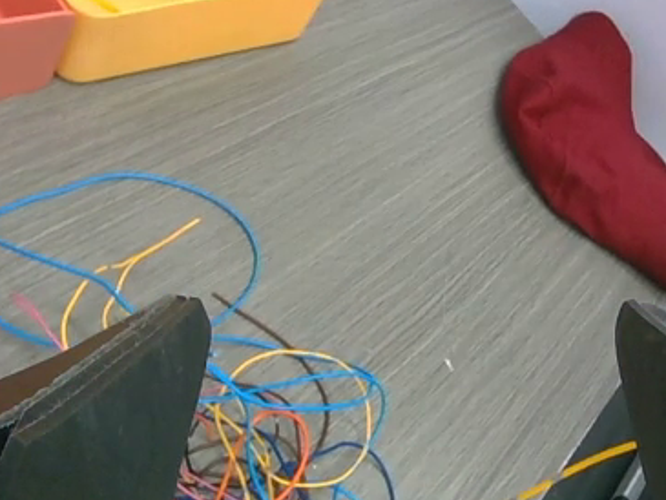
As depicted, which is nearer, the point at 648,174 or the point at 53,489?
the point at 53,489

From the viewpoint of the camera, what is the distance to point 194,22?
0.426 metres

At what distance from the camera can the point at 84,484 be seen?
0.101 metres

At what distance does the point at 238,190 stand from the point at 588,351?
0.872 ft

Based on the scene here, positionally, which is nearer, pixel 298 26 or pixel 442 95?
pixel 298 26

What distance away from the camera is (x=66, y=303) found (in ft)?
1.180

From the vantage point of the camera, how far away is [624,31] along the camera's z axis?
2.169ft

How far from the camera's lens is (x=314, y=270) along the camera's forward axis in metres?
0.428

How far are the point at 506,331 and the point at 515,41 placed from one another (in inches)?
12.18

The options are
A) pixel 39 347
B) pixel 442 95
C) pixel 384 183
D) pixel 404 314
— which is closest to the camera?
pixel 39 347

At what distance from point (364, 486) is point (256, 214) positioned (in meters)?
0.165

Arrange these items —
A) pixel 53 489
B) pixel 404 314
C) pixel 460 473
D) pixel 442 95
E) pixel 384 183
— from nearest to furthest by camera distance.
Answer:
pixel 53 489, pixel 460 473, pixel 404 314, pixel 384 183, pixel 442 95

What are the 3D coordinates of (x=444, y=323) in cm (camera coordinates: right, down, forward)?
(7.1, 4.7, 45.0)

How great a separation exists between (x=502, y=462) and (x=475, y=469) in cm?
2.1

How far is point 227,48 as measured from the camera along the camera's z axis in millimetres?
472

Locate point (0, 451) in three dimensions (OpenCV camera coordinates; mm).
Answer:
(-35, 22, 82)

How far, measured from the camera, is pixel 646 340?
12.5cm

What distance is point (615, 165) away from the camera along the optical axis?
56.2 cm

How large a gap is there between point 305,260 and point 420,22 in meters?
0.271

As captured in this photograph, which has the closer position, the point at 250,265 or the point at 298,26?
the point at 250,265

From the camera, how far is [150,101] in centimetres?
43.8

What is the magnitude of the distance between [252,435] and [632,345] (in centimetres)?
26.0

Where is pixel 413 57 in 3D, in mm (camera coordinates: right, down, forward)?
(65, -154, 567)
